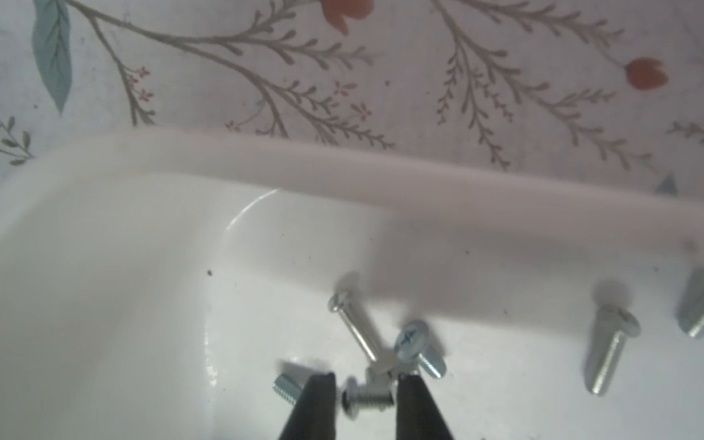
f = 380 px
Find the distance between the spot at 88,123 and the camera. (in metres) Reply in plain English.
From where the picture was taken, the spot at 88,123 is about 0.129 m away.

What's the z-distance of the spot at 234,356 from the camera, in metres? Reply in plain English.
The distance from the camera to the spot at 234,356 is 0.135 m.

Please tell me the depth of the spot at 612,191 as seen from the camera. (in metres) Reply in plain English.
The spot at 612,191 is at a depth of 0.101 m.

